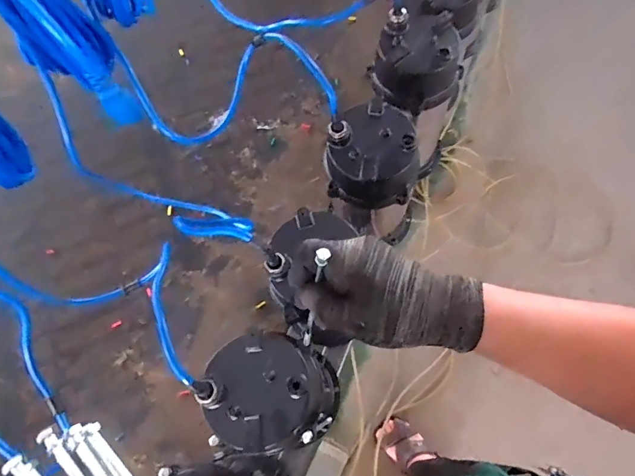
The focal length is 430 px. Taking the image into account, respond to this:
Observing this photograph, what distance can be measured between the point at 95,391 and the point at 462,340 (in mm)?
582

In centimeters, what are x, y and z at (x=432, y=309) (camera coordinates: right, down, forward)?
(9.0, 5.6, 32.8)

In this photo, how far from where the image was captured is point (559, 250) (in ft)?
5.09

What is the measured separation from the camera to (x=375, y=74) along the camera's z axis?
0.60m

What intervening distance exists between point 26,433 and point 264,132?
63.3 centimetres

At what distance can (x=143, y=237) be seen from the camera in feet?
2.47

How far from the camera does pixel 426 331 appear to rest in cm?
33.0

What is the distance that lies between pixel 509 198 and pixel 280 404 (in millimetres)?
1432

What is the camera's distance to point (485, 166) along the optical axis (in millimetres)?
1591

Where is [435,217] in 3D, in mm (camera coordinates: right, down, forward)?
(441, -77, 1572)

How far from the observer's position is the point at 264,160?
81.1 cm

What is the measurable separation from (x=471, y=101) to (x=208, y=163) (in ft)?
5.32

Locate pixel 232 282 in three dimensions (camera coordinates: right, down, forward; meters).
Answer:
(-0.142, 0.075, 0.734)

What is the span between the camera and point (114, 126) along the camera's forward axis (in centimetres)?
79.3

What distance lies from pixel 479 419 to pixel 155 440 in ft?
3.39

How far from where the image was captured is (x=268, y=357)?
17.02 inches

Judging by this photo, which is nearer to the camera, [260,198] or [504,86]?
[260,198]

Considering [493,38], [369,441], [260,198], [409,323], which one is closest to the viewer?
[409,323]

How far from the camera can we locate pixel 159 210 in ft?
2.51

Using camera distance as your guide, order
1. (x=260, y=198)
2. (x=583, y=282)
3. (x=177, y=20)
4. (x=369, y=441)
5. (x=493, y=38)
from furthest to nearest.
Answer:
(x=493, y=38) → (x=583, y=282) → (x=369, y=441) → (x=177, y=20) → (x=260, y=198)

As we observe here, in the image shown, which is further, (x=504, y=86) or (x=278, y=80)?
(x=504, y=86)

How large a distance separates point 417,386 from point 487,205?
73.9 centimetres

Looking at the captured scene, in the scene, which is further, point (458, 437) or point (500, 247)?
point (500, 247)
